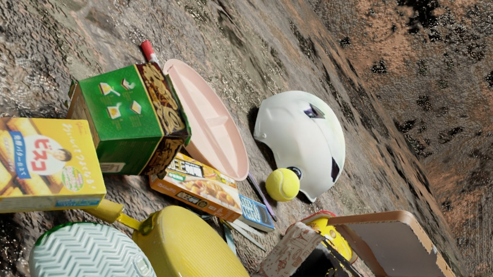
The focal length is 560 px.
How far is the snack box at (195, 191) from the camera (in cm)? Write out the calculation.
Opposite edges: (149, 175), (241, 215)
True size: about 14.4 cm
Apparent size = sqrt((241 - 149)^2 + (215 - 175)^2) = 100 px
Depth = focal length * true size / apparent size = 560 * 14.4 / 100 = 80.6 cm
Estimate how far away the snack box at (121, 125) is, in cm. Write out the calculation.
Opposite edges: (67, 117), (187, 118)
True size: about 14.1 cm
Apparent size = sqrt((187 - 67)^2 + (118 - 117)^2) = 120 px
Depth = focal length * true size / apparent size = 560 * 14.1 / 120 = 65.8 cm
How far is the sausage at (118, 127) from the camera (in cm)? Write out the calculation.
Opposite edges: (115, 70), (122, 174)
True size: about 13.8 cm
Apparent size = sqrt((122 - 115)^2 + (174 - 70)^2) = 104 px
Depth = focal length * true size / apparent size = 560 * 13.8 / 104 = 74.3 cm
